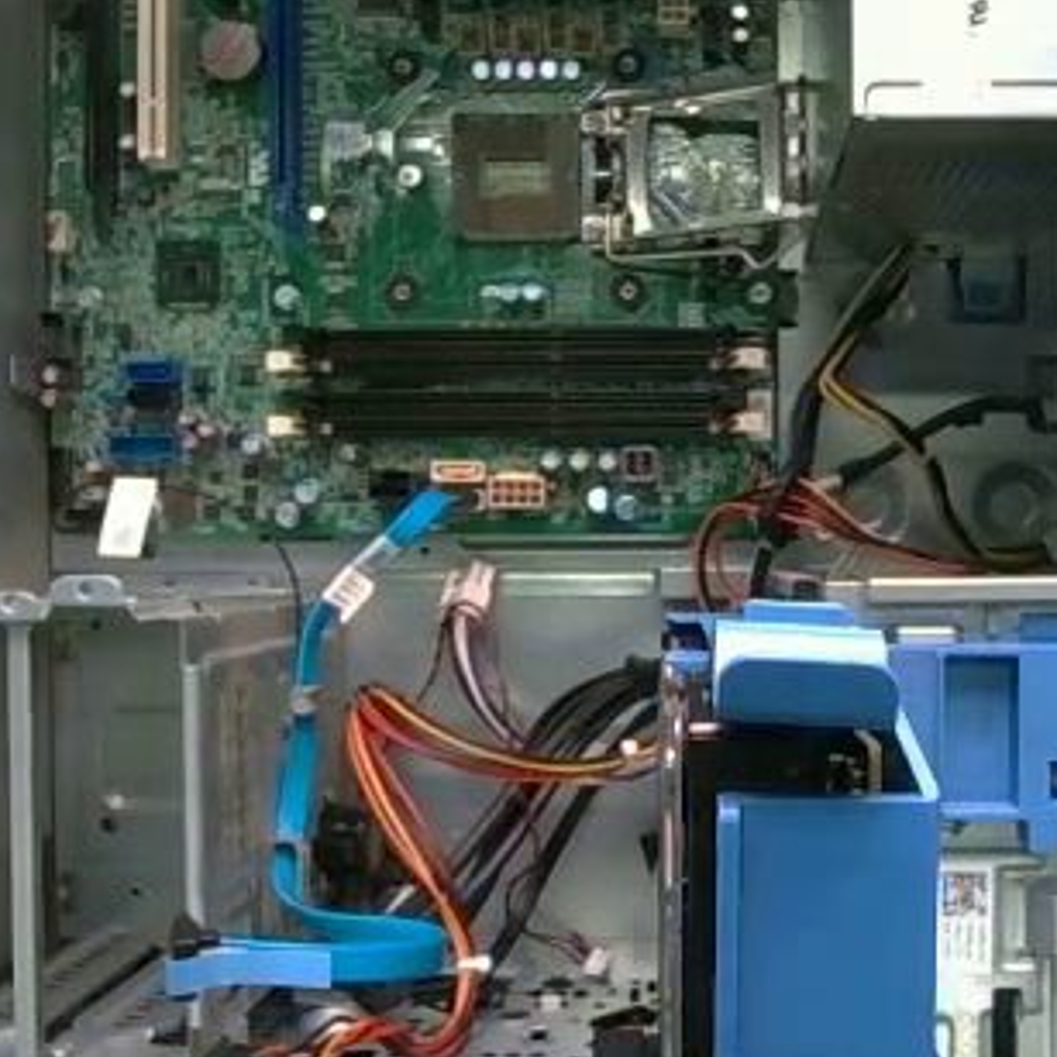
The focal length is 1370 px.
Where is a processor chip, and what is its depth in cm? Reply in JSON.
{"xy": [518, 166], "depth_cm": 44.6}
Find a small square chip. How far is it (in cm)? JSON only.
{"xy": [187, 270], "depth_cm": 44.7}
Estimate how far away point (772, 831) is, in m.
0.12
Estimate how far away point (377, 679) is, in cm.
45.9
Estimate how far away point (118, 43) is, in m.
0.44
